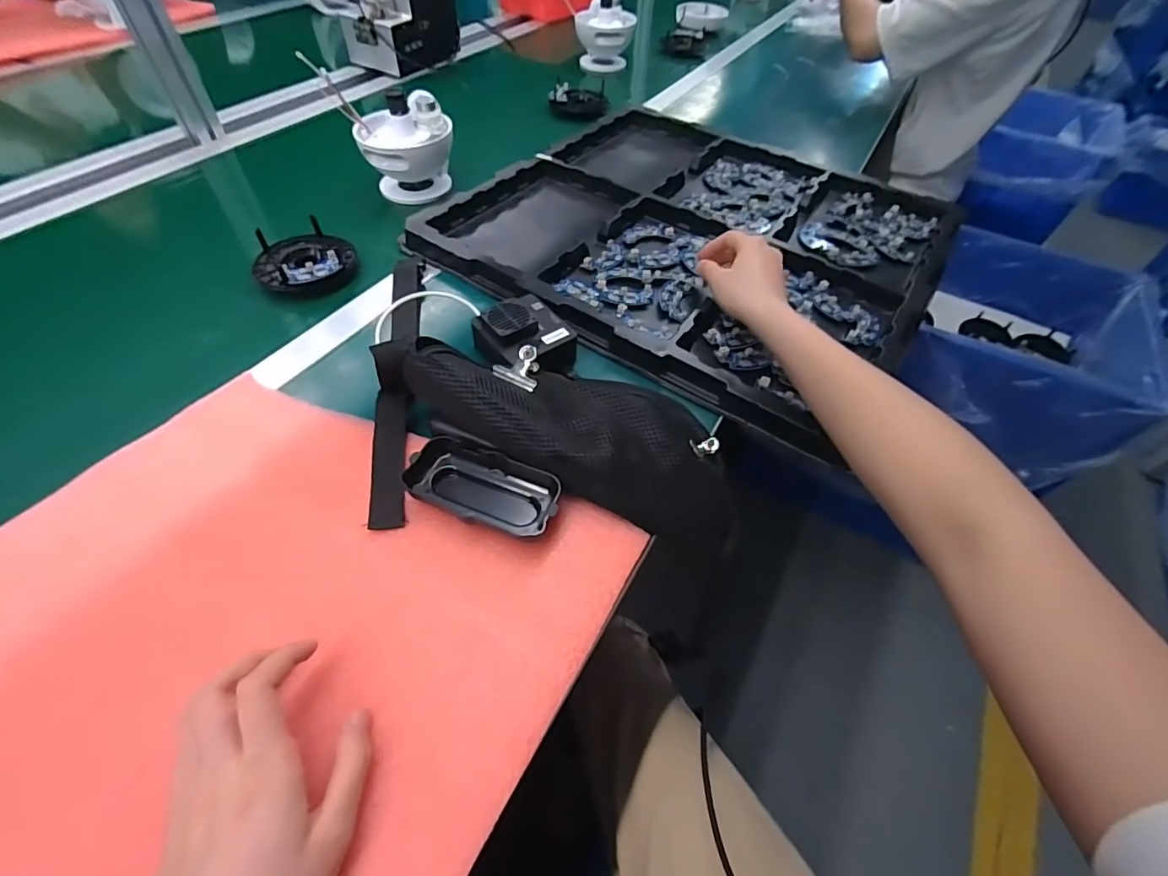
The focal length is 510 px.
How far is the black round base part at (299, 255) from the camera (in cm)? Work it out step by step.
Opposite edges: (252, 265), (358, 265)
True span ≈ 11.7 cm
Span in the image = 358 - 252 = 106 px
Distance = focal length * true span / span in the image = 510 * 11.7 / 106 = 56.3 cm
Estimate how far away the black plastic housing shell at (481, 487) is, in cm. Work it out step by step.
Opposite edges: (410, 460), (557, 510)
True span ≈ 11.4 cm
Span in the image = sqrt((557 - 410)^2 + (510 - 460)^2) = 155 px
Distance = focal length * true span / span in the image = 510 * 11.4 / 155 = 37.5 cm
